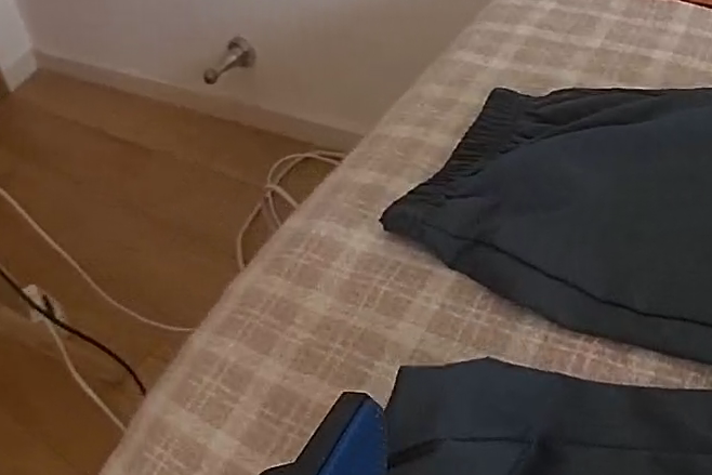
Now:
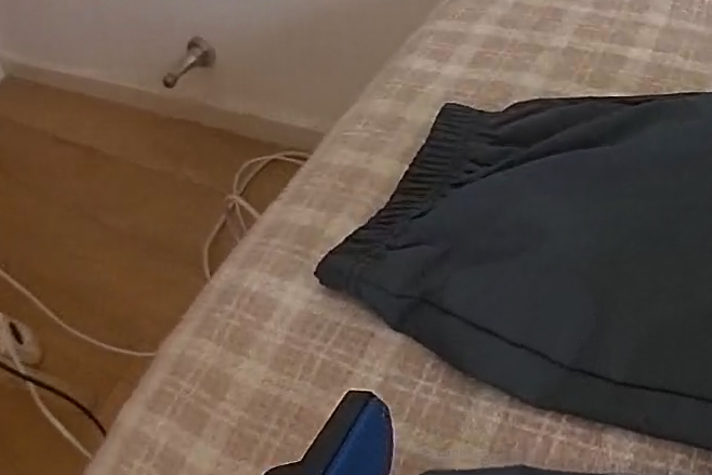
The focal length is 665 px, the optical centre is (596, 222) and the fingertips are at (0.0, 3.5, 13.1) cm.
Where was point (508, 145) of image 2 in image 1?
[548, 122]
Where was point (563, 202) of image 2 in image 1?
[596, 170]
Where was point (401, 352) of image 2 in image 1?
[456, 286]
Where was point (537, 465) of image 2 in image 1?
[572, 374]
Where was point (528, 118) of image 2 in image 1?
[566, 102]
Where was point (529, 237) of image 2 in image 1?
[567, 195]
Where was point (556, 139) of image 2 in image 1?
[591, 118]
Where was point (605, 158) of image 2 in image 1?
[632, 135]
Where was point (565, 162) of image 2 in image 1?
[598, 136]
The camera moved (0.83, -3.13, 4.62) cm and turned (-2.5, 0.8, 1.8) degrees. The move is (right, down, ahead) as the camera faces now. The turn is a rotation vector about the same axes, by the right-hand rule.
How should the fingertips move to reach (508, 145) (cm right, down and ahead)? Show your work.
Match in image 1: (548, 122)
Lens distortion: small
Corrected for the turn = (548, 122) rotated by (2.5, -0.8, -1.8) degrees = (535, 94)
Parallax in y = 94 - 145 = -51 px
Pixels from centre = 94 - 222 = -128 px
Depth = (focal length * move down - pixels from centre * move ahead) / parallax = (665 * (-3.13) - (-128) * 4.62) / (-51) = (-2081.45 - (-591.36)) / (-51) = -1490.09 / (-51) = 29.2 cm
Right of the camera = (x - centre x) * depth / focal length = (508 - 596) * 29.2 / 665 = -3.9 cm
Down from the camera = (y - centre y) * depth / focal length = (145 - 222) * 29.2 / 665 = -3.4 cm
Offset = (right, down, depth) - fingertips = (-3.9, -3.4, 29.2) - (0.0, 3.5, 13.1) = (-3.9, -6.9, 16.1) cm
If I closed now, would that point be between the fingertips? no
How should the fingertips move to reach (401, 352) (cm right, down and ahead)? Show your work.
Match in image 1: (456, 286)
Lens distortion: small
Corrected for the turn = (456, 286) rotated by (2.5, -0.8, -1.8) degrees = (448, 261)
Parallax in y = 261 - 352 = -91 px
Pixels from centre = 261 - 222 = 39 px
Depth = (focal length * move down - pixels from centre * move ahead) / parallax = (665 * (-3.13) - 39 * 4.62) / (-91) = (-2081.45 - 180.18) / (-91) = -2261.63 / (-91) = 24.9 cm
Right of the camera ~ -7.6 cm
Down from the camera ~ 5.1 cm
Offset = (right, down, depth) - fingertips = (-7.6, 5.1, 24.9) - (0.0, 3.5, 13.1) = (-7.6, 1.6, 11.8) cm
If I closed now, would that point be between the fingertips? no
